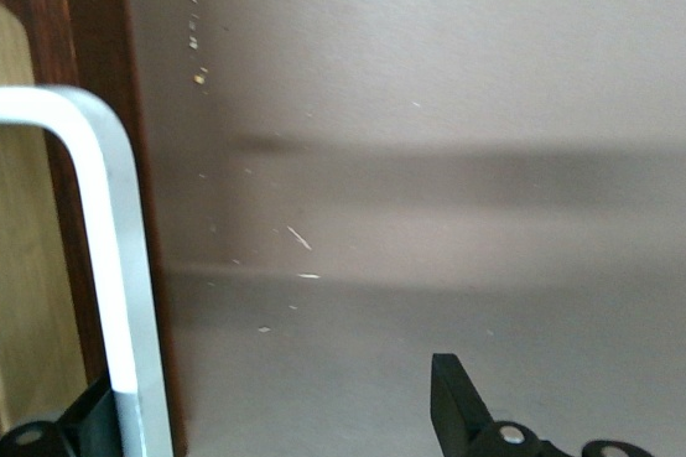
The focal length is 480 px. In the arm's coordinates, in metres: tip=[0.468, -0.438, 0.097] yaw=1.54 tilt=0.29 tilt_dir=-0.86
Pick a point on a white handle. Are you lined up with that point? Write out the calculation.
White handle: at (72, 113)
Where the gripper would land: (344, 244)
Offset right in the image ≈ -0.041 m
Offset up in the image ≈ 0.091 m
Image right, in the arm's axes = (cos(yaw), sin(yaw)) = (cos(1.54), sin(1.54)) = (0.031, 1.000)
Image up, in the arm's axes = (-sin(yaw), cos(yaw)) = (-1.000, 0.031)
Move = offset right × image right + offset up × image up = -0.041 × (0.031, 1.000) + 0.091 × (-1.000, 0.031) = (-0.092, -0.038) m
New position = tip + move = (0.468, -0.438) + (-0.092, -0.038) = (0.376, -0.476) m
Distance to move = √((-0.092)² + (-0.038)²) = 0.100 m
Lined up (within 0.02 m)? 0.100 ≥ 0.02, so no
